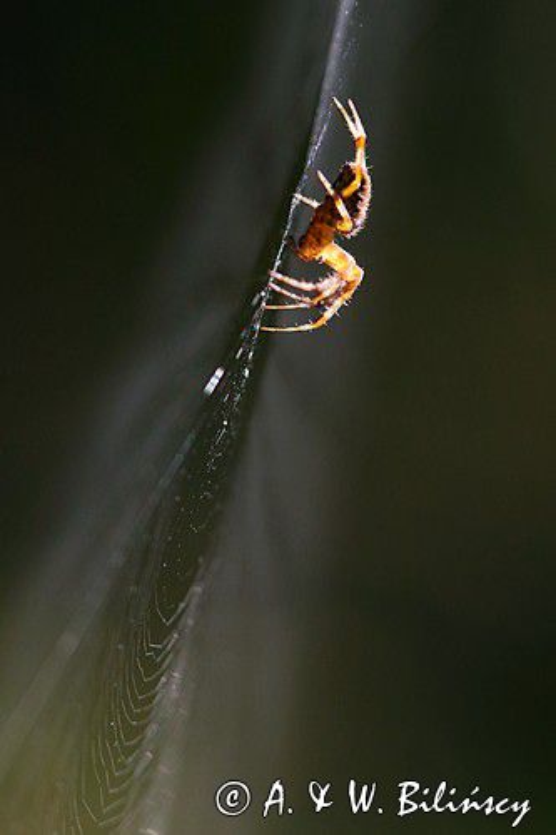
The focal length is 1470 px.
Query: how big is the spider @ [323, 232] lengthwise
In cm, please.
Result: 1.8
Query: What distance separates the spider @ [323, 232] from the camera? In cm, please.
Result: 11.3
